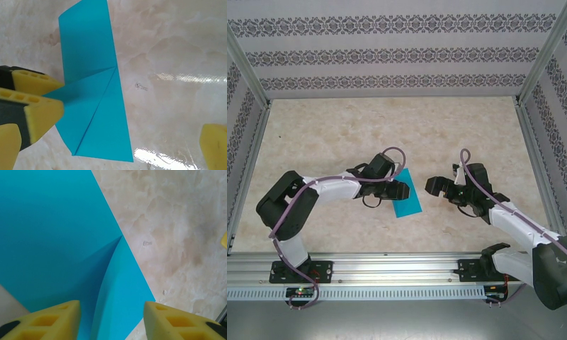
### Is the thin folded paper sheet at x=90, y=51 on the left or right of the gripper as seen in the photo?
left

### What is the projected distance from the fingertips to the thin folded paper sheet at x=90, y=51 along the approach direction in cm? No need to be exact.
~14 cm

